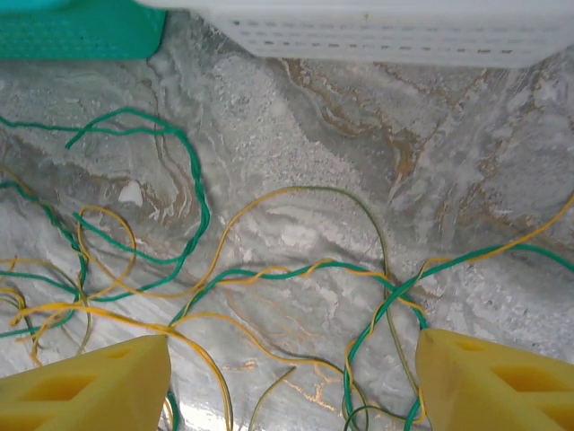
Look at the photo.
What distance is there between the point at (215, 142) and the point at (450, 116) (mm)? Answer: Around 161 mm.
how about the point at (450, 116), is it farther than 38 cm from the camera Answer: no
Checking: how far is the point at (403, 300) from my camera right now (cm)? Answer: 21 cm.
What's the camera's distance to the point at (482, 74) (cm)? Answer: It's roughly 22 cm from the lens.
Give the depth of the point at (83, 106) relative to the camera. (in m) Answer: The camera is 0.29 m from the point at (83, 106).
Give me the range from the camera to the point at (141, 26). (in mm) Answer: Looks like 245 mm.
